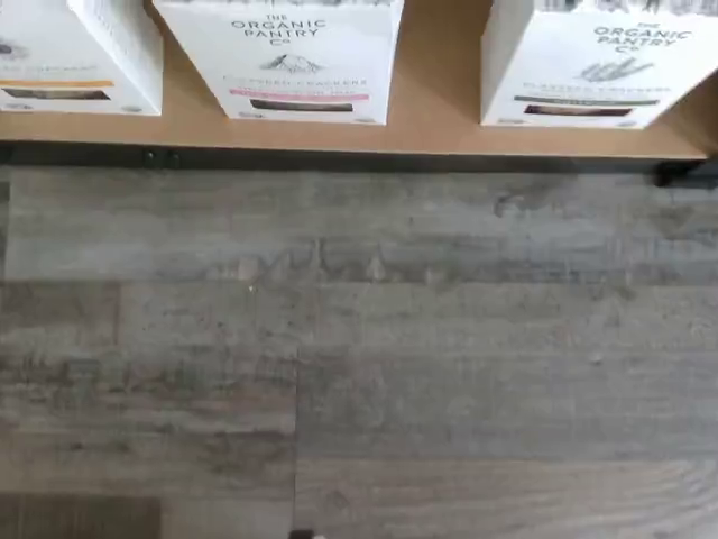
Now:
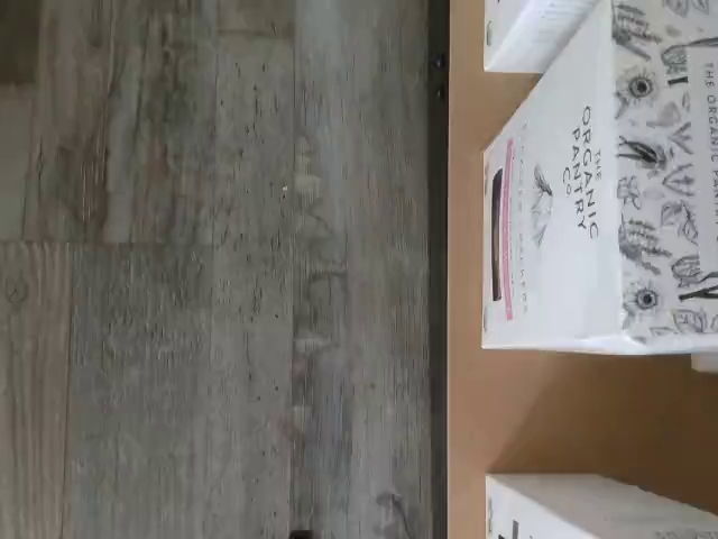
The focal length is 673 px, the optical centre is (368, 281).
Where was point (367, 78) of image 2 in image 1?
out of view
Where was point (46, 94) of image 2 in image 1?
out of view
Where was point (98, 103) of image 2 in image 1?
out of view
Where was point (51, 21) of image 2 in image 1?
out of view
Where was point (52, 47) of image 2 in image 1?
out of view
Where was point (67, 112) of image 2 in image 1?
out of view
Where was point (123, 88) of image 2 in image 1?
out of view
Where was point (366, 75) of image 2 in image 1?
out of view
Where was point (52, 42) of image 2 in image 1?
out of view
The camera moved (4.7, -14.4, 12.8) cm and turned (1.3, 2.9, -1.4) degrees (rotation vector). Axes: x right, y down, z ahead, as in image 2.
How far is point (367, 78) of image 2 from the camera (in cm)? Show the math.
In image 1: out of view, so can't triangulate
Depth by eye ≈ 44.2 cm
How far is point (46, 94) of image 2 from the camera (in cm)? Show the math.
In image 1: out of view, so can't triangulate
Depth by eye ≈ 43.8 cm
